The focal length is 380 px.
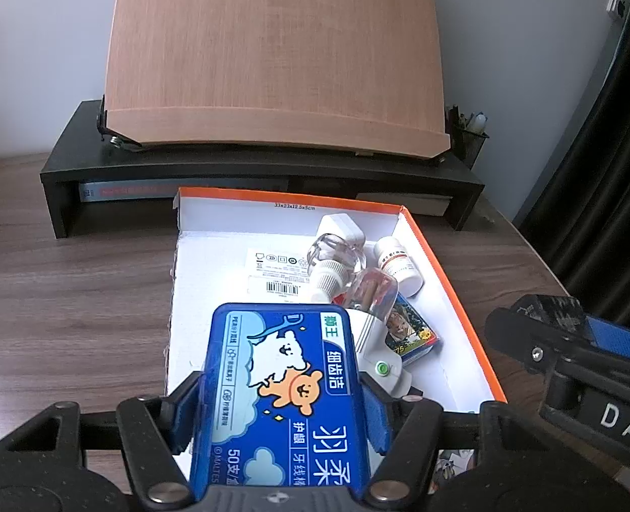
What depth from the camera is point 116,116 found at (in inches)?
11.68

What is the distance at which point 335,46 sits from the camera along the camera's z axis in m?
0.374

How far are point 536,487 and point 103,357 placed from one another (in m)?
0.283

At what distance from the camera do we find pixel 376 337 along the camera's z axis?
247mm

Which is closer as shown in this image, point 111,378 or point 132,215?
point 111,378

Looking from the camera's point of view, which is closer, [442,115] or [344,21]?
[344,21]

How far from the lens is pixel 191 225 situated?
357 millimetres

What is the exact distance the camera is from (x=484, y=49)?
1.766ft

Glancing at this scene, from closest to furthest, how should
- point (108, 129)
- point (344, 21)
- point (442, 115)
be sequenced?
point (108, 129)
point (344, 21)
point (442, 115)

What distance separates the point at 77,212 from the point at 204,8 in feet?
0.839

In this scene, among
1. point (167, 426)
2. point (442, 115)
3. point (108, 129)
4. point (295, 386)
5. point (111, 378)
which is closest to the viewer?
point (167, 426)

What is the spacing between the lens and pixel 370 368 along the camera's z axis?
240 mm

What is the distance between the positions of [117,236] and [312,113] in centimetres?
23.2

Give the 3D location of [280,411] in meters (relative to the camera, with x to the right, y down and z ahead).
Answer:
(-0.011, 0.052, 0.120)

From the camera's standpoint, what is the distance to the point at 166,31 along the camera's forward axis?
308 millimetres

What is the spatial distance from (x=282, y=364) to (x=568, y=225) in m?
0.884

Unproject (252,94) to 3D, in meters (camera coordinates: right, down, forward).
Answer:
(-0.059, -0.164, 0.353)

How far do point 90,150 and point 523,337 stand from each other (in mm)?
372

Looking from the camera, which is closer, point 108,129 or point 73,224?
point 108,129

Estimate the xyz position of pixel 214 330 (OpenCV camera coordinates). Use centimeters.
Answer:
(-4.0, 2.9, 14.5)

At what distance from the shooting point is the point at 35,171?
387 mm

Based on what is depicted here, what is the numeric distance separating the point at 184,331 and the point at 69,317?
0.336 ft

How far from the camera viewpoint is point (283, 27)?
0.349m
